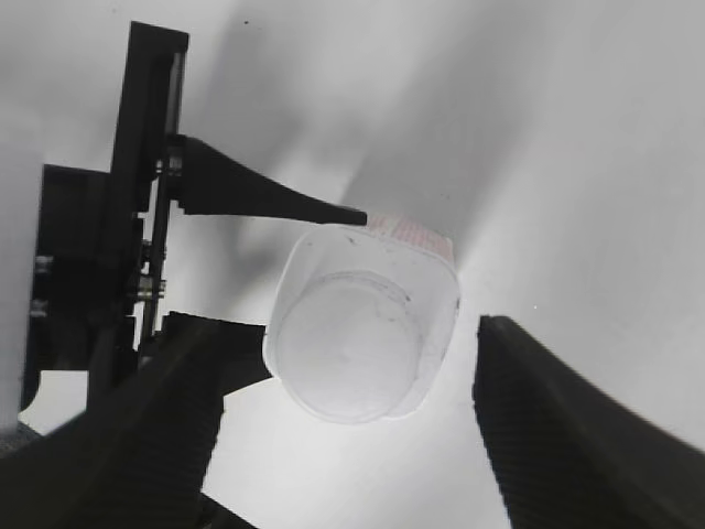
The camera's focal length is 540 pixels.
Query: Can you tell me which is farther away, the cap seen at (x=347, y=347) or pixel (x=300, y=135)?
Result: pixel (x=300, y=135)
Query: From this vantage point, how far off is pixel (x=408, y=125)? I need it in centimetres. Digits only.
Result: 26
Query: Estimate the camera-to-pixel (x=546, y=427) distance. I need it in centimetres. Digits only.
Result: 8
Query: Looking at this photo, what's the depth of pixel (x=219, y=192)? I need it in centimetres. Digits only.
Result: 18
